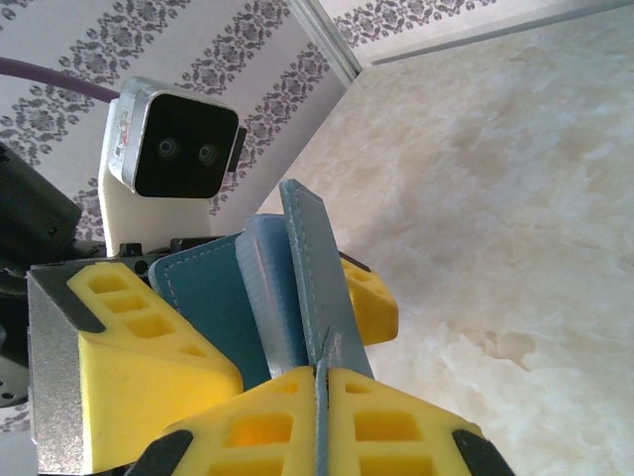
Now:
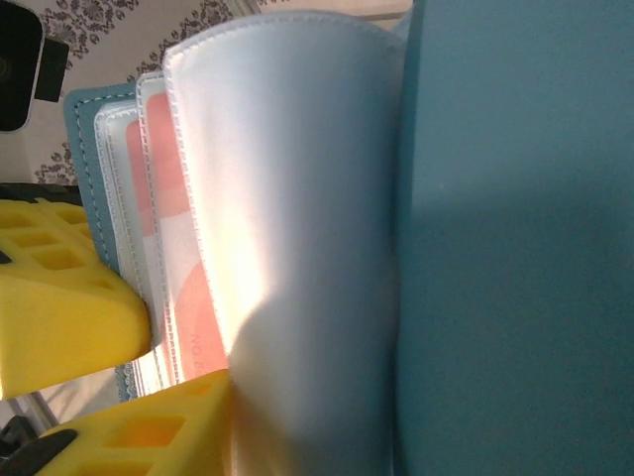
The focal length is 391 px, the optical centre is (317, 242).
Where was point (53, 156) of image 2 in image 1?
hidden
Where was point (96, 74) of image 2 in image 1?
hidden
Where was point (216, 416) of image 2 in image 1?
on the gripper
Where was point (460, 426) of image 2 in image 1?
on the gripper
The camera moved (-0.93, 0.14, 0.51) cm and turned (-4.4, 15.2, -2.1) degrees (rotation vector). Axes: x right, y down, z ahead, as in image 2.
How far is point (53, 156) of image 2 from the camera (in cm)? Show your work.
Match in image 1: hidden, so can't triangulate
Estimated depth ≈ 60.4 cm
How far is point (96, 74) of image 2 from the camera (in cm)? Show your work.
Match in image 1: hidden, so can't triangulate
Estimated depth ≈ 62.2 cm
